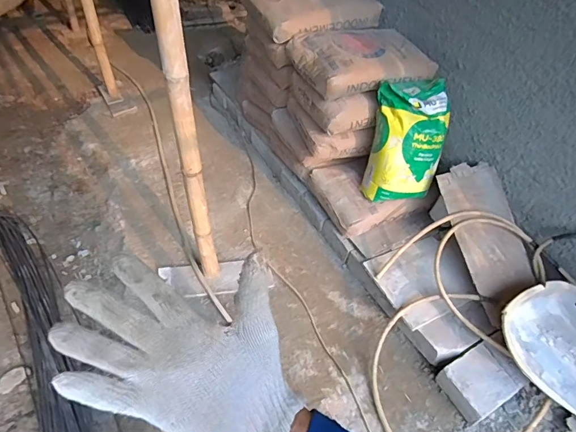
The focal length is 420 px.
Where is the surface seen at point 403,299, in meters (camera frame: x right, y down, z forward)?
(0.455, 0.330, 1.650)

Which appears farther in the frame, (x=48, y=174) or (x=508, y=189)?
(x=48, y=174)

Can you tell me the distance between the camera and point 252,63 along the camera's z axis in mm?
2272

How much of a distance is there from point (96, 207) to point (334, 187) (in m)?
1.159

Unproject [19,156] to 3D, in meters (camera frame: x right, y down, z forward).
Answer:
(-1.481, -0.327, 2.388)

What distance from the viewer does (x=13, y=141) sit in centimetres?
247.8

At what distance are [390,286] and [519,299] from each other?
45.9 centimetres

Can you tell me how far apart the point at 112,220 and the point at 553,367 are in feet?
6.248

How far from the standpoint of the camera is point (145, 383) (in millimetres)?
346

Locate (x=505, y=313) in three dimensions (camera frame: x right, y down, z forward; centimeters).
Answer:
(77.2, 34.5, 147.3)

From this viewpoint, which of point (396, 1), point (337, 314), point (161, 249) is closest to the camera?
point (337, 314)

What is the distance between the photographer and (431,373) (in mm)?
1555

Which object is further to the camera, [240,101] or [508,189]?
[240,101]

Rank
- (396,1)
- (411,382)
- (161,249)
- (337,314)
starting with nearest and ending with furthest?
(411,382), (337,314), (161,249), (396,1)

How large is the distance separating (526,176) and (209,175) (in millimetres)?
1549

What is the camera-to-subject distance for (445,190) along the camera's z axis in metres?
1.730

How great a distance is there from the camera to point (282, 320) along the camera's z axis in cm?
167.0

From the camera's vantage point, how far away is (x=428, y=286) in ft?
5.403

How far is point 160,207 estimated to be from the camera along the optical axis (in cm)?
205.7

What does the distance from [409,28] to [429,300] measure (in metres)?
1.357

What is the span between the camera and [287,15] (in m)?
1.894

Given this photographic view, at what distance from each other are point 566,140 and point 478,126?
0.393 meters

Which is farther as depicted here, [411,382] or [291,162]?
[291,162]
